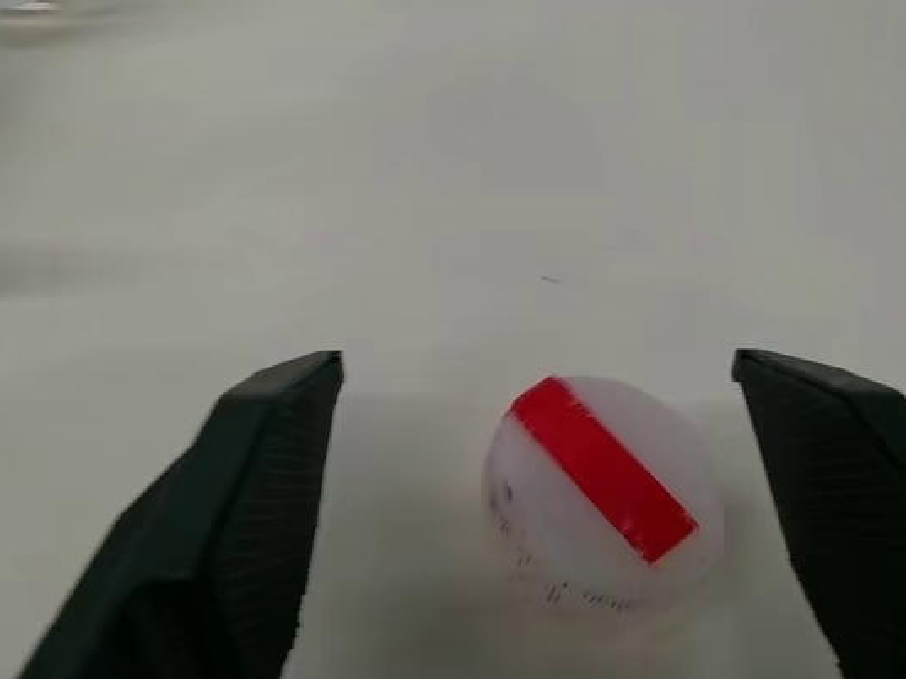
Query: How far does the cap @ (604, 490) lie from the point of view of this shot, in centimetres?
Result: Its depth is about 9.1cm.
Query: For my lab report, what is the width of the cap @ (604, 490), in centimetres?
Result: Somewhere near 3.3cm.
